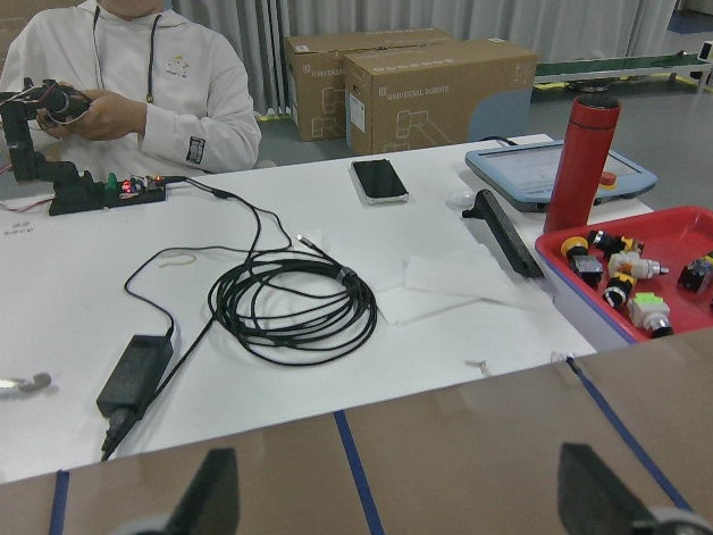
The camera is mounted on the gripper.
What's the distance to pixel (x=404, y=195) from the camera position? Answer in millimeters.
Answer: 947 mm
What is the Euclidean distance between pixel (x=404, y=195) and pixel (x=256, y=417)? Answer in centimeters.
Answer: 51.0 cm
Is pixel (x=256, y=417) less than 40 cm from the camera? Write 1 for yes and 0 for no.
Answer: 0
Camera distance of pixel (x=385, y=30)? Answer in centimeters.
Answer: 315.3 cm
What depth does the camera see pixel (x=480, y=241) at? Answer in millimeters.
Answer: 844 mm
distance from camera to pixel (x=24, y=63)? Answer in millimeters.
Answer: 1182 mm
